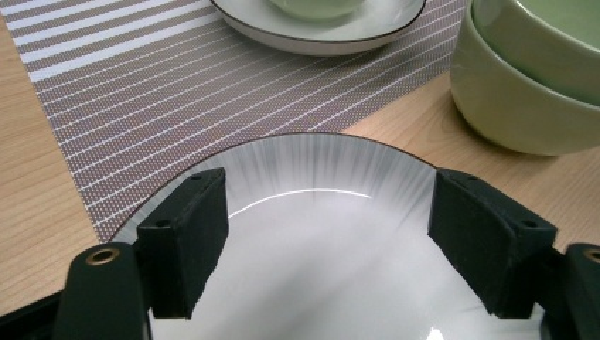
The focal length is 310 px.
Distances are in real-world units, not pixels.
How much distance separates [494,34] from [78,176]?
0.237 meters

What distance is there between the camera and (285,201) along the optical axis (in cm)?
16.0

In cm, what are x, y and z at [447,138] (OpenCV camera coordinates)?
(10.0, -2.2, 20.8)

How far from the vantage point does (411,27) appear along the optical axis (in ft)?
0.892

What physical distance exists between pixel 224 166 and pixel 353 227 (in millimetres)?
73

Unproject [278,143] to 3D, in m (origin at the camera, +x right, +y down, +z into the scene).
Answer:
(-0.011, -0.013, 0.149)

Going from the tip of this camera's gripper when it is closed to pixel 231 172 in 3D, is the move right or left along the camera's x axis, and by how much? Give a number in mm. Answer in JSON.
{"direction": "left", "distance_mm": 43}

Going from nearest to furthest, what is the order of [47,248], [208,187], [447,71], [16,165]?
1. [208,187]
2. [47,248]
3. [16,165]
4. [447,71]

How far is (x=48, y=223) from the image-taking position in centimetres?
15.9

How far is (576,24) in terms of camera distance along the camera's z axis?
20.3 cm

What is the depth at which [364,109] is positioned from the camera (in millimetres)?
216

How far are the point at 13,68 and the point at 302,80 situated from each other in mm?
204

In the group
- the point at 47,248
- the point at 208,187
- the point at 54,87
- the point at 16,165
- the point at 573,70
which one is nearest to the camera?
the point at 208,187

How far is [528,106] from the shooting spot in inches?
6.14

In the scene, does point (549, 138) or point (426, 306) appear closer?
point (426, 306)

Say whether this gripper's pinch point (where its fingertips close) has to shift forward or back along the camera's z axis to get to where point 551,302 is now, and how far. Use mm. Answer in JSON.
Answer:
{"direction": "back", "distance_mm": 51}

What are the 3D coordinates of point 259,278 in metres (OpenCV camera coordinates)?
(-0.020, 0.052, 0.148)

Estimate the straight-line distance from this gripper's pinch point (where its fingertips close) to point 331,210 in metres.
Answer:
0.051

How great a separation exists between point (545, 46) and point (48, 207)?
0.840 feet

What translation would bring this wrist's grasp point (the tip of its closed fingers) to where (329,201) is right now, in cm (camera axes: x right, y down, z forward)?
(0.5, 0.9, 4.8)

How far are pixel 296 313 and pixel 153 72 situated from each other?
0.624 ft

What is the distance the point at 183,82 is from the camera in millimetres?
218

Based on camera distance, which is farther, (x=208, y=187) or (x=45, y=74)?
(x=45, y=74)

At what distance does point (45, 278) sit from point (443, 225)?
0.177 metres

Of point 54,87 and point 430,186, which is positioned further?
point 54,87

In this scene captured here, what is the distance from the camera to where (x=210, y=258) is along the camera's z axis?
0.087 m

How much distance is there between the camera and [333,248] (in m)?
0.157
